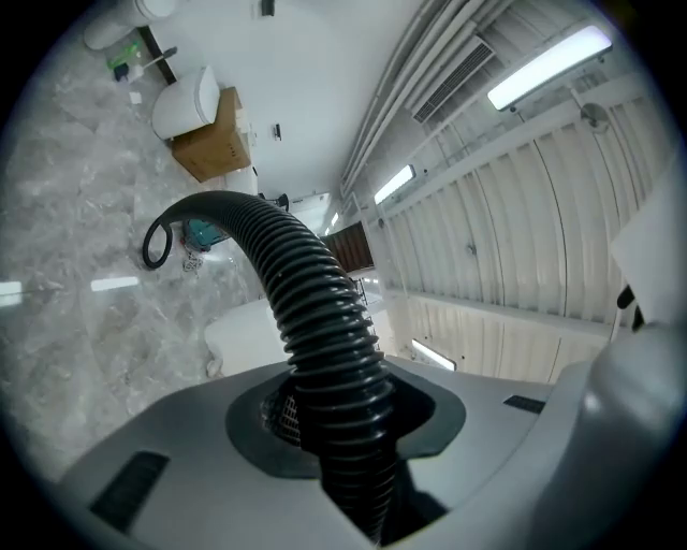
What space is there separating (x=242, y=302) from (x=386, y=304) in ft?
11.211

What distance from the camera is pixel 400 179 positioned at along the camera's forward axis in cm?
206.4

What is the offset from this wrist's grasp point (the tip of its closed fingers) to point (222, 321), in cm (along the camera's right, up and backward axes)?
(-98.9, -31.1, -102.7)

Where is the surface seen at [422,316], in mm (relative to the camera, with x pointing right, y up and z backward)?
(1706, -836, -3229)

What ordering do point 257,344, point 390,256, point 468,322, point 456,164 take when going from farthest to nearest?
1. point 390,256
2. point 468,322
3. point 456,164
4. point 257,344

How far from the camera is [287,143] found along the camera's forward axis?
7.420 feet

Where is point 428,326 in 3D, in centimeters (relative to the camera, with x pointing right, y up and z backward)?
(180.3, -102.0, -309.9)

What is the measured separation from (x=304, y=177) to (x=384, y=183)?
1.963m

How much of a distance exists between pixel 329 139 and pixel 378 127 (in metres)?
0.960

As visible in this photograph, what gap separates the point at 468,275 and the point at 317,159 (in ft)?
11.607

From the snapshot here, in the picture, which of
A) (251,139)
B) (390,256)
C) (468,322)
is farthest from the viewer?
(390,256)

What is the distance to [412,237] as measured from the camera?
2.833m

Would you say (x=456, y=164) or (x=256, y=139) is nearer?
(x=456, y=164)

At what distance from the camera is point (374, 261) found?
410.5 cm

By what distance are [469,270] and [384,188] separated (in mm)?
1848

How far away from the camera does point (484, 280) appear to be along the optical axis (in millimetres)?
1661

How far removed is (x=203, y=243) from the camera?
118.6cm

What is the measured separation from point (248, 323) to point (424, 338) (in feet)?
11.802

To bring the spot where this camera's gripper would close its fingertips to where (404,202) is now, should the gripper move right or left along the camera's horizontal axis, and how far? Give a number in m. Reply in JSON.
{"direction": "right", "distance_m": 1.006}

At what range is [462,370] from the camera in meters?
2.328

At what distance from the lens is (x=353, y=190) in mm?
4074

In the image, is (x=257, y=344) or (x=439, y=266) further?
(x=439, y=266)

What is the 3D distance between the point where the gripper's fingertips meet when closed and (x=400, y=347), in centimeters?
497.5

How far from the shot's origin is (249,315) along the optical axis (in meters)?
1.134

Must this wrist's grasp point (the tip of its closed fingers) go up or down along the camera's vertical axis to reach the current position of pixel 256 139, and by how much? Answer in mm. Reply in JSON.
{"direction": "up", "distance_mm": 2047}

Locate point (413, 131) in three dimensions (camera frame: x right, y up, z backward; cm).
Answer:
(104.6, 214.2, -180.0)

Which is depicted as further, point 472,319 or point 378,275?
point 378,275
